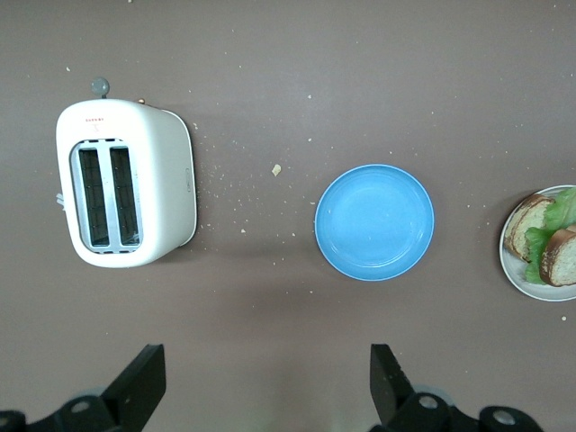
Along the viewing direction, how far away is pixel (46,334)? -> 26.3 in
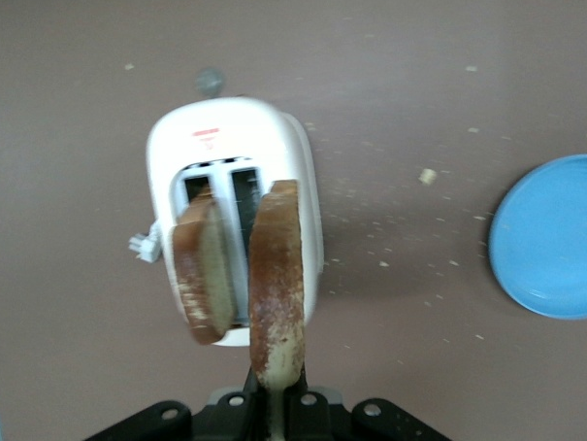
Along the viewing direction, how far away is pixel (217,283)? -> 11.7 in
